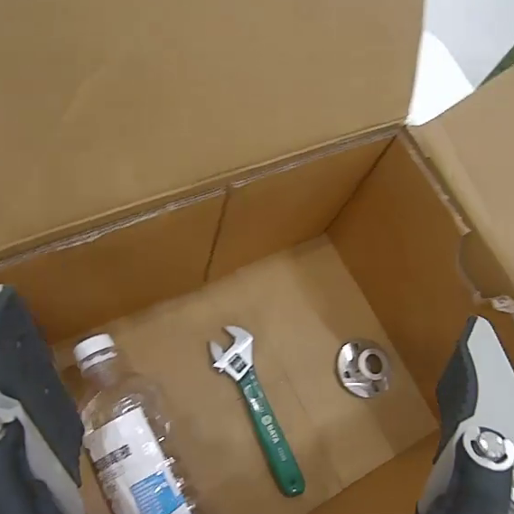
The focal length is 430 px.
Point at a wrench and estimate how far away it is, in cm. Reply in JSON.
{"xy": [258, 410], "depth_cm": 36.9}
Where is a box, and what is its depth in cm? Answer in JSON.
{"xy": [157, 91], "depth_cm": 21.6}
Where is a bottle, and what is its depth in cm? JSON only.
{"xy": [132, 442], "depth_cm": 28.7}
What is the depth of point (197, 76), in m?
0.221
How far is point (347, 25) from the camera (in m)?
0.247
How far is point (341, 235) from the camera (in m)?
0.427
